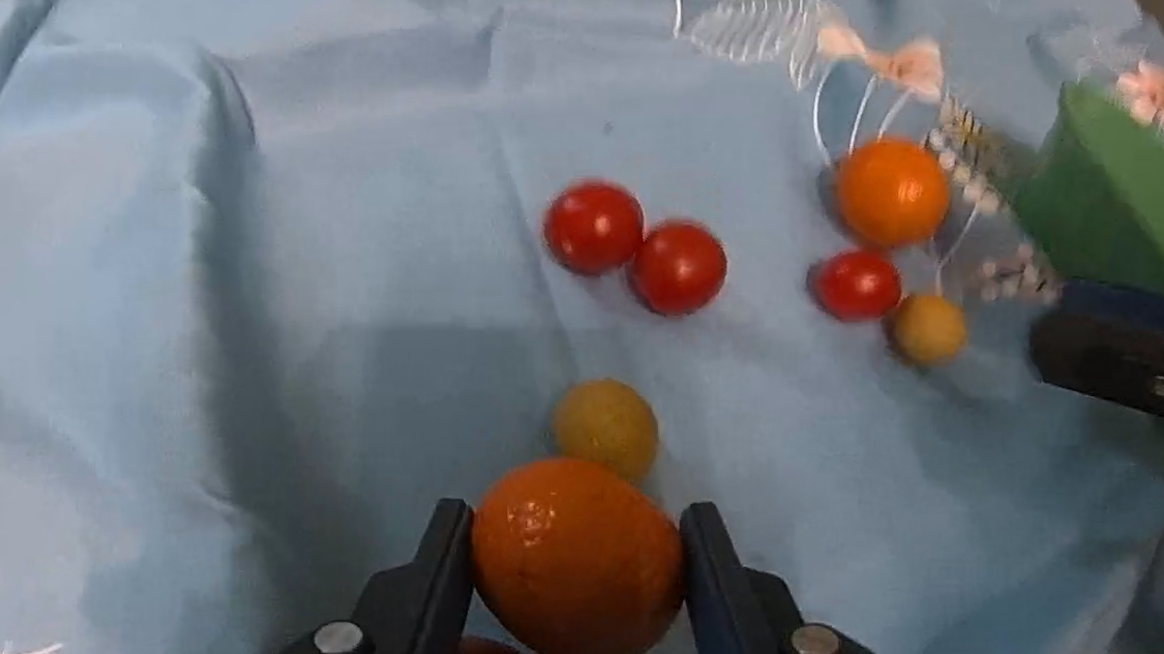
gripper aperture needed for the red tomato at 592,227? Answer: around 0.029 meters
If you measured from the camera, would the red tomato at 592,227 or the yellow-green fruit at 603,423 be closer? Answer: the yellow-green fruit
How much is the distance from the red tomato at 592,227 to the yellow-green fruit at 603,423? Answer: around 0.063 meters
